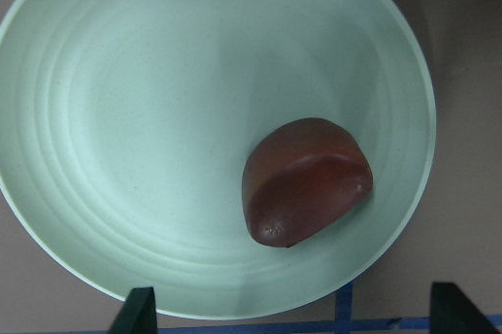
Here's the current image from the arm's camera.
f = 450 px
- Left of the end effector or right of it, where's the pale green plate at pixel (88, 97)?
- Left
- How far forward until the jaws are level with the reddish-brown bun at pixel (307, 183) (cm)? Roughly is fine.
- Roughly 4 cm
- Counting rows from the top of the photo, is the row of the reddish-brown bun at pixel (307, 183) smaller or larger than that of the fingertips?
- Smaller
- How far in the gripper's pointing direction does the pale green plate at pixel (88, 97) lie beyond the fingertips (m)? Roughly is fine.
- Roughly 0.06 m
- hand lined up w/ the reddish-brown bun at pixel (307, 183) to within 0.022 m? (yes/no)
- No
